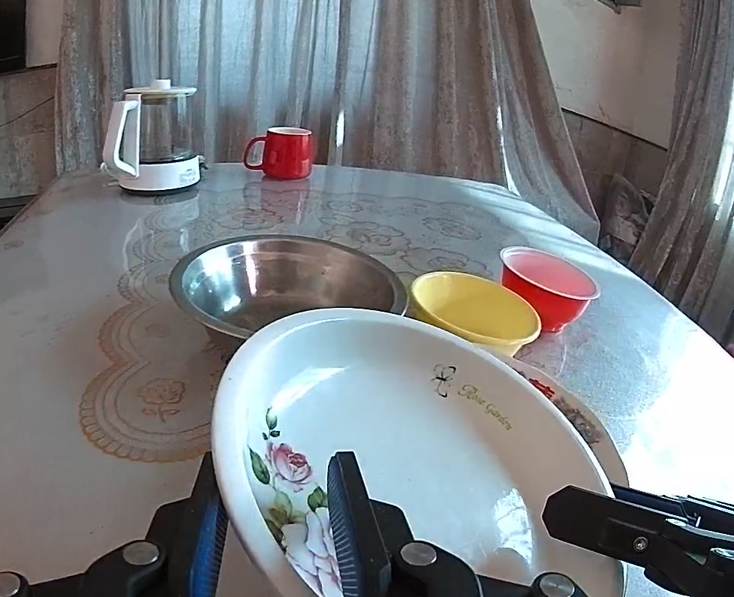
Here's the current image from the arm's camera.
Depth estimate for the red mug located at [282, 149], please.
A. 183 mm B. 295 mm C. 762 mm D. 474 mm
C
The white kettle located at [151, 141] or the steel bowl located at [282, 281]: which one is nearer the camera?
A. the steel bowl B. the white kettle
A
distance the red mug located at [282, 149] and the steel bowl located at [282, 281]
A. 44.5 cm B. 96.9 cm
A
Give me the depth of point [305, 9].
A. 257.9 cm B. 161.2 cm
B
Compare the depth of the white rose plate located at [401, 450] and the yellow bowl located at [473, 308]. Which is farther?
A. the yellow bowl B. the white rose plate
A
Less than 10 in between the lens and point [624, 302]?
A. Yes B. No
B
